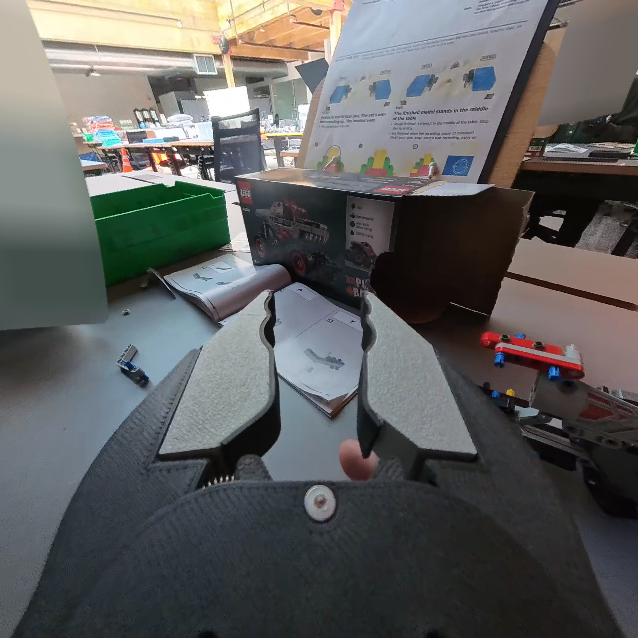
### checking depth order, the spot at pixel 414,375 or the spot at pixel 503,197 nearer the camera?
spot at pixel 414,375

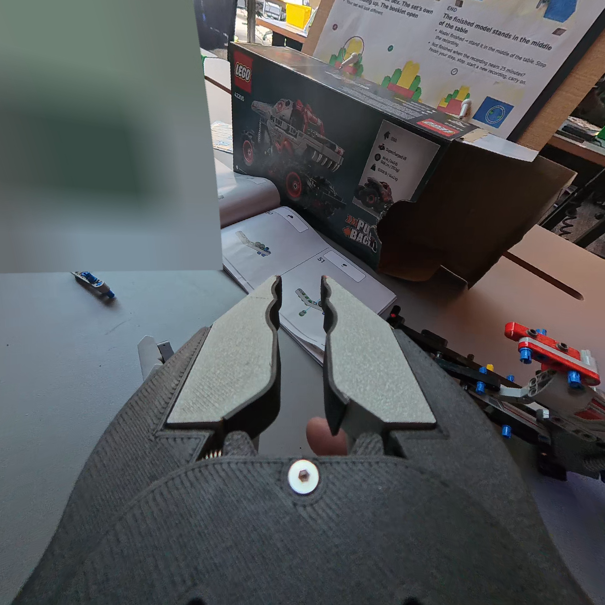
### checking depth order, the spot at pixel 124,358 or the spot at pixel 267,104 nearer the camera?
spot at pixel 124,358

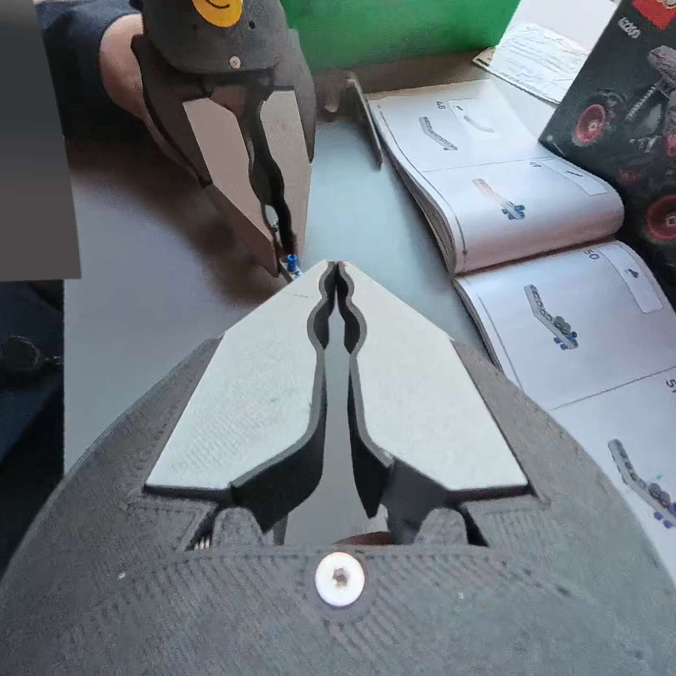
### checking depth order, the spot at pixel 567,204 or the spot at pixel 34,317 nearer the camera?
spot at pixel 567,204

